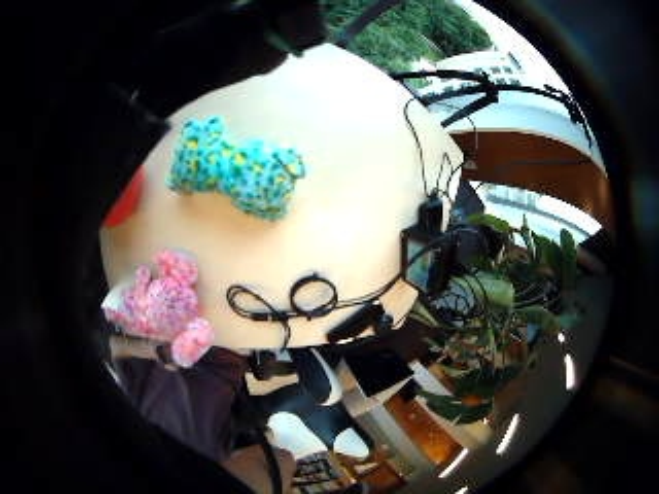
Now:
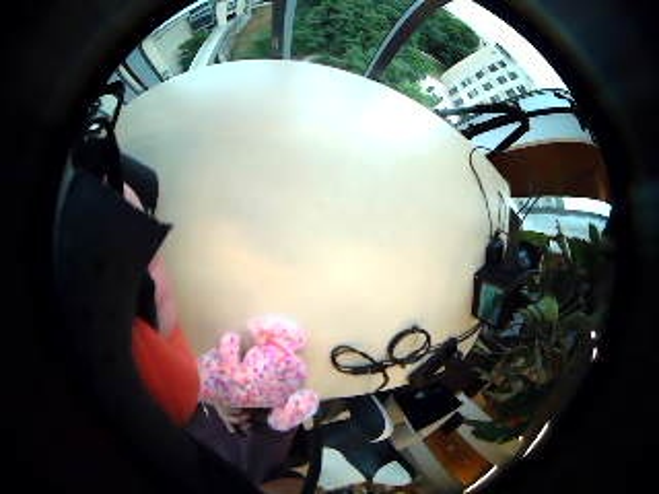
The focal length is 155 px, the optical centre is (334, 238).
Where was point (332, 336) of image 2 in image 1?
[223, 273]
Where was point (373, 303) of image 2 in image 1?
[261, 240]
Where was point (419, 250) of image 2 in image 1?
[316, 187]
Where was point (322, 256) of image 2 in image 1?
hidden
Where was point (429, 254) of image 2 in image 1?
[331, 194]
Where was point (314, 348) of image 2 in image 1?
[209, 286]
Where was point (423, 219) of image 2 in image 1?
[323, 154]
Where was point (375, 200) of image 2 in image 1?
[264, 131]
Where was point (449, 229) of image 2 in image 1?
[363, 171]
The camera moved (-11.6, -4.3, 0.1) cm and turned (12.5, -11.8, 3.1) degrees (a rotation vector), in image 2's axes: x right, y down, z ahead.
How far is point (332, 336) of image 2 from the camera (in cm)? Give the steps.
Same point in image 1: (223, 273)
Lens distortion: too large to triangulate
Depth by eye: about 20.9 cm
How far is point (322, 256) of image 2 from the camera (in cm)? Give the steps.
Same point in image 1: hidden, so can't triangulate
Depth by eye: about 19.7 cm
